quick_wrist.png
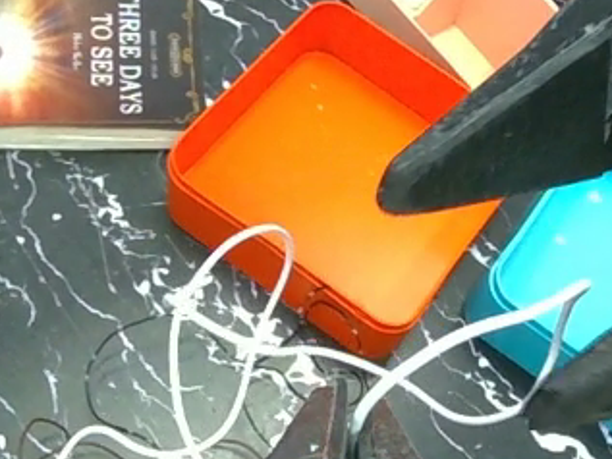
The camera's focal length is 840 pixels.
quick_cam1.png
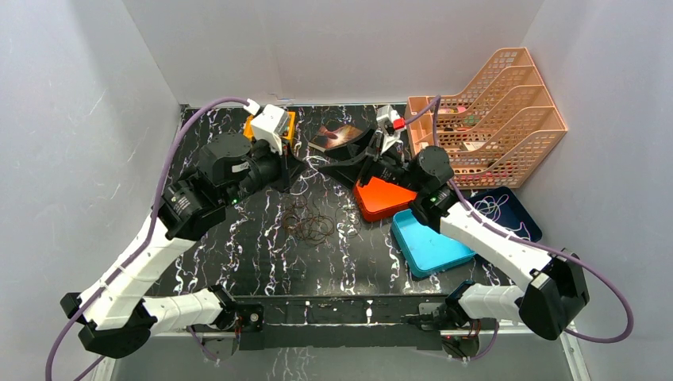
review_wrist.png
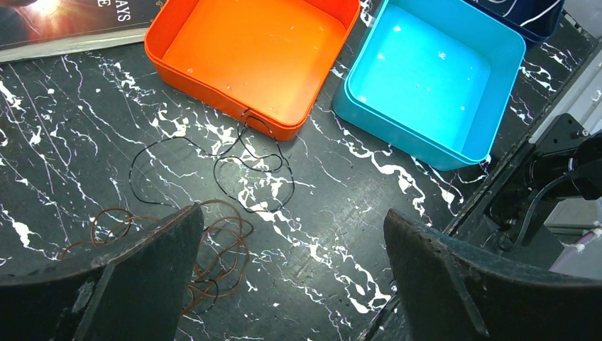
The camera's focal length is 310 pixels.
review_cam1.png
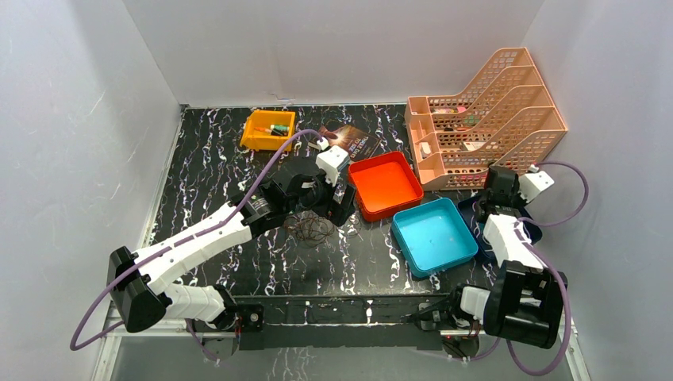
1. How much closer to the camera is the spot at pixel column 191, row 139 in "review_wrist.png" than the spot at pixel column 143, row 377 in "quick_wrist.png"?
0.158 m
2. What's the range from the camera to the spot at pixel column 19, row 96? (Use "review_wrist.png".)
~0.334 m
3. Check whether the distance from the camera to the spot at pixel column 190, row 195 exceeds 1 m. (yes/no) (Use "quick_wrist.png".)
no
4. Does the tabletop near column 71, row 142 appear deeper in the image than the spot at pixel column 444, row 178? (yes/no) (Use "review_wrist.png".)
no
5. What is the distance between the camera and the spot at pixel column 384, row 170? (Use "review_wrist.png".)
~0.385 m
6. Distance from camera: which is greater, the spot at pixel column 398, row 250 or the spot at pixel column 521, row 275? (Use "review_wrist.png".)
the spot at pixel column 398, row 250
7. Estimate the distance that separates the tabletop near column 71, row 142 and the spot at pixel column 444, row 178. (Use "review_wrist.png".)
~0.447 m
